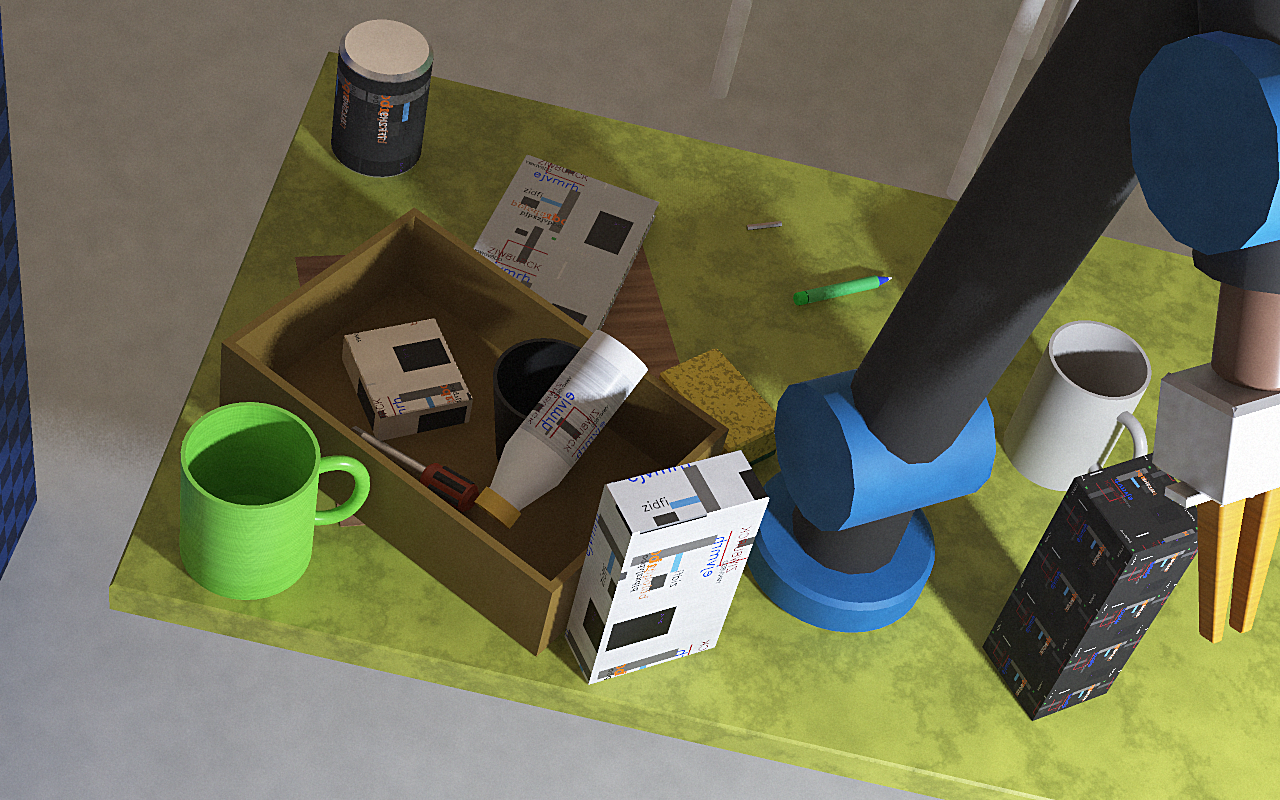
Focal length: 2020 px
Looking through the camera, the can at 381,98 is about 5.2ft away.
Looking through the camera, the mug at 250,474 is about 4.6ft away.
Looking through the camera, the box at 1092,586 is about 4.3ft away.
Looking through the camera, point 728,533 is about 4.2ft away.
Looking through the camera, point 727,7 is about 10.2ft away.
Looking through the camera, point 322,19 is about 9.6ft away.
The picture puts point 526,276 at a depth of 5.2ft.
